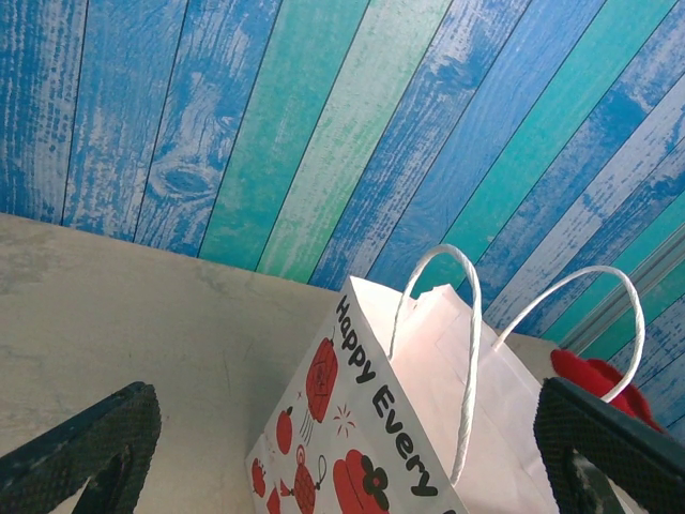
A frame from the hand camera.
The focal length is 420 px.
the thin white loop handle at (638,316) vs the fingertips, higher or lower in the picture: Higher.
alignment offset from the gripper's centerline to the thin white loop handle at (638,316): 16.7 cm right, then 6.4 cm down.
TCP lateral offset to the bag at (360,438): 0.9 cm right.
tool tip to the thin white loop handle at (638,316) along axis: 12.6 cm.
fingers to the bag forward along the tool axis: 10.9 cm.
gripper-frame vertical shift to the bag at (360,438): 14.5 cm down.
